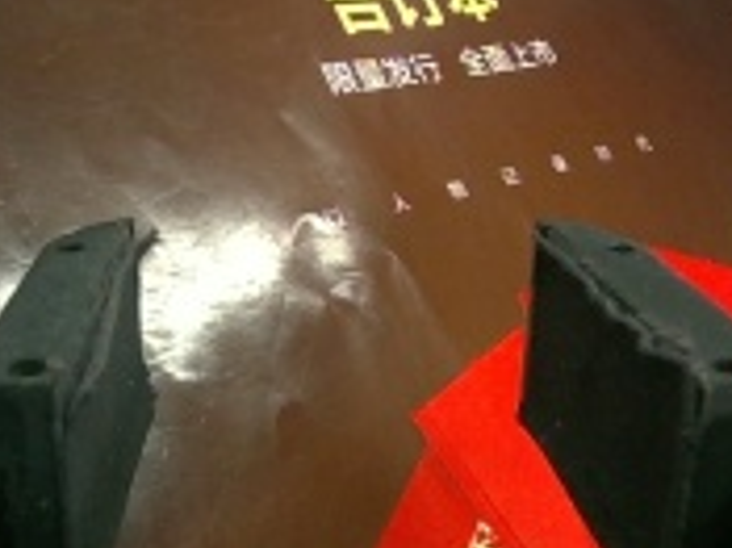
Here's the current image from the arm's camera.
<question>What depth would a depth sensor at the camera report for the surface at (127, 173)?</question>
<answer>The range from the camera to the surface at (127, 173) is 0.120 meters.</answer>
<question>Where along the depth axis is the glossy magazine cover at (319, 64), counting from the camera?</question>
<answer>The glossy magazine cover at (319, 64) appears at a camera distance of 0.147 meters.</answer>
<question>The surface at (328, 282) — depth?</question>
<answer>Along the camera's viewing axis, the surface at (328, 282) is 0.131 meters out.</answer>
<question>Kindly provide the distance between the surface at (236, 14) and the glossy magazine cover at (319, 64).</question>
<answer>Taking depth into account, the surface at (236, 14) and the glossy magazine cover at (319, 64) are 0.016 meters apart.</answer>
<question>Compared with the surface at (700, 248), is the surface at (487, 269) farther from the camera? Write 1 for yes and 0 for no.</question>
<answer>0</answer>
